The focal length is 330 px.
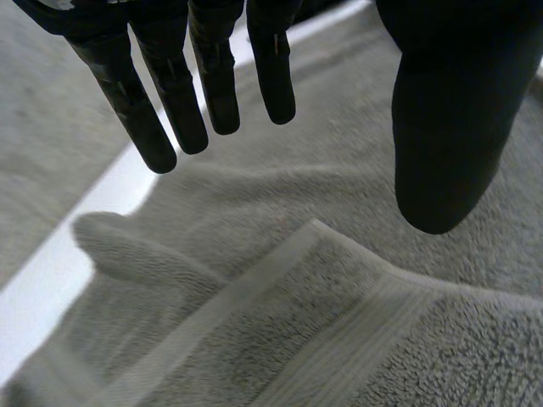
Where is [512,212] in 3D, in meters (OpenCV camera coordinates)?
(0.132, 0.003, 0.181)

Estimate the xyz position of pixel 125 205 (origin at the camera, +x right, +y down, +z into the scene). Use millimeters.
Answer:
(-202, -1, 455)

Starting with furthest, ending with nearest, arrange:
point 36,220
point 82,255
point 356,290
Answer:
point 36,220
point 82,255
point 356,290

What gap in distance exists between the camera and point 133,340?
0.798 feet

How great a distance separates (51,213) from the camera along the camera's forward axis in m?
0.535

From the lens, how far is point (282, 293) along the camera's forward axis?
210mm

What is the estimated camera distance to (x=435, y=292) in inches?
6.70

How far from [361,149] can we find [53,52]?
0.566 metres

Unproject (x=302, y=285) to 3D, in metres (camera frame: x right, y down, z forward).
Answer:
(0.019, 0.049, 0.208)

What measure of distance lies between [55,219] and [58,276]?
172mm

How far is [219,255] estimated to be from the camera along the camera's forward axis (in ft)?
0.862

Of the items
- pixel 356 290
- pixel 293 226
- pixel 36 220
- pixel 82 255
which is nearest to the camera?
pixel 356 290

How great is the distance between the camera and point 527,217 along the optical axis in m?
0.176

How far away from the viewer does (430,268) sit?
0.180m

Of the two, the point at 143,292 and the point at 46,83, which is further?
the point at 46,83

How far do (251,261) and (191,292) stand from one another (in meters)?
0.051

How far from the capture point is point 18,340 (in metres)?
0.352

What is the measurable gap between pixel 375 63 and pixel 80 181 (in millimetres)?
508

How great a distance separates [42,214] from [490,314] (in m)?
0.597

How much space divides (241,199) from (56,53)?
0.493 meters

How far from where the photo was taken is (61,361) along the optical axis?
0.281 metres

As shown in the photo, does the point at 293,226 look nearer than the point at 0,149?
Yes
